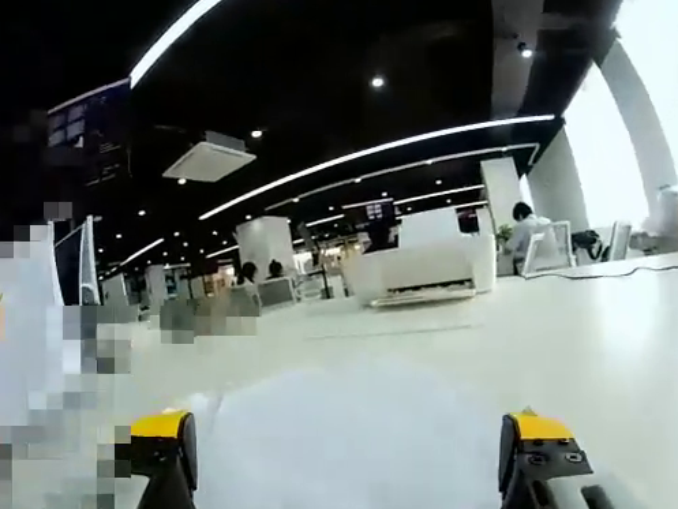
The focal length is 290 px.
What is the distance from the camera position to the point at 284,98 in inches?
113.73

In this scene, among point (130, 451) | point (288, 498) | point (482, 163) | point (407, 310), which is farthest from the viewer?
point (482, 163)

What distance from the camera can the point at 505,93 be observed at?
2.846 metres

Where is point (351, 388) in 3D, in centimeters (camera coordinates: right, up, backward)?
(1.2, -13.6, -27.0)

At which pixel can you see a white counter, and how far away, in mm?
(422, 266), 744 mm

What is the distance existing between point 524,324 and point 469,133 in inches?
187.59

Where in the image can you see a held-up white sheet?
(27,325)

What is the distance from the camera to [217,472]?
14.0 cm

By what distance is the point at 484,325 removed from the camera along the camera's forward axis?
391mm

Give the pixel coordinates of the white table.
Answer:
(647, 352)

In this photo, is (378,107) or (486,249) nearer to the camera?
(486,249)

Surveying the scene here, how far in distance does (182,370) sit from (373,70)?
3.150 m

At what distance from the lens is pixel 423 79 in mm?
2780

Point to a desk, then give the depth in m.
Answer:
[592,318], 0.275 m

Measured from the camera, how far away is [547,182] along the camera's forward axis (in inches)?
174.22

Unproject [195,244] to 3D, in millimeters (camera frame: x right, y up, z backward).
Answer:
(-3037, 269, -5580)

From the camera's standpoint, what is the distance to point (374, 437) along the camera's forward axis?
17.2 centimetres

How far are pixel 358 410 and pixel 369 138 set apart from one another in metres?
4.370

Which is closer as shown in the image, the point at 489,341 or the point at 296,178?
the point at 489,341

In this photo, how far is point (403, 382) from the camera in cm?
25.9

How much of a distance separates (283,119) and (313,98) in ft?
1.655
